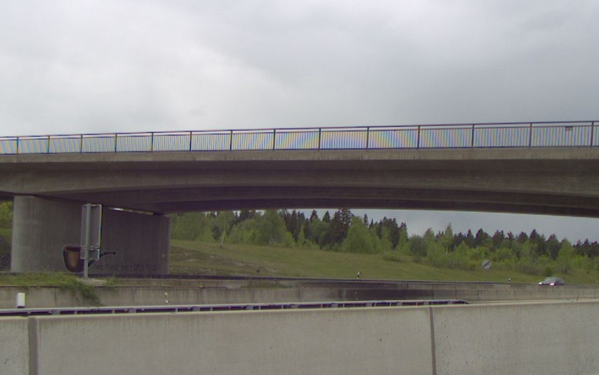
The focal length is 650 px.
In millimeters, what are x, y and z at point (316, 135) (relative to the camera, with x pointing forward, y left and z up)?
(34555, -827, 2583)

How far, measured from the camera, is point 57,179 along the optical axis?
4164 centimetres

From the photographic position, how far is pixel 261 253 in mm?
77351

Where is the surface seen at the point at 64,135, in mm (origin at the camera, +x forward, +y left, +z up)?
(39462, 14524, 3128)

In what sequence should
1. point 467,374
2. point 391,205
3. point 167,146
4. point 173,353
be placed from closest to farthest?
point 173,353
point 467,374
point 167,146
point 391,205

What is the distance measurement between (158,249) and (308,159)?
803 inches

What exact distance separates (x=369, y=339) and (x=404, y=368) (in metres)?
0.46

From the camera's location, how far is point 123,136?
3830 cm

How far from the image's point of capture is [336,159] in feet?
111

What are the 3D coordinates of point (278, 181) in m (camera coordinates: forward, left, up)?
(36.90, 1.24, 0.30)

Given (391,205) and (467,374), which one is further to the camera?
(391,205)

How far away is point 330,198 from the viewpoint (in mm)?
45965

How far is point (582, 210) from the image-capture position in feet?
137

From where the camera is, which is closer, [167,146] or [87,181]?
[167,146]

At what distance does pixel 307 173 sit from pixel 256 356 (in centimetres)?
3211

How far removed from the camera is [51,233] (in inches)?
1695

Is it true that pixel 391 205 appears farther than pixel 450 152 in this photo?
Yes

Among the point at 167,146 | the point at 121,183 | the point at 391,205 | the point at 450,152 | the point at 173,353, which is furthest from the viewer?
the point at 391,205

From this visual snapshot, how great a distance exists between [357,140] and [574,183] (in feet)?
34.3

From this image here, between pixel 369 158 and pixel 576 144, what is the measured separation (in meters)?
9.25

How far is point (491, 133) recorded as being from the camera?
1261 inches

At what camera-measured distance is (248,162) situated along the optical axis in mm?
36154

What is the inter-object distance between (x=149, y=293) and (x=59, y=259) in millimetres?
20374
